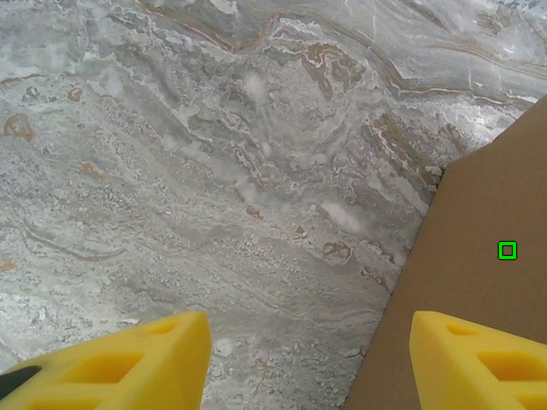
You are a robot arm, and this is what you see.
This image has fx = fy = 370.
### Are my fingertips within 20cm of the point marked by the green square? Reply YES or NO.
YES

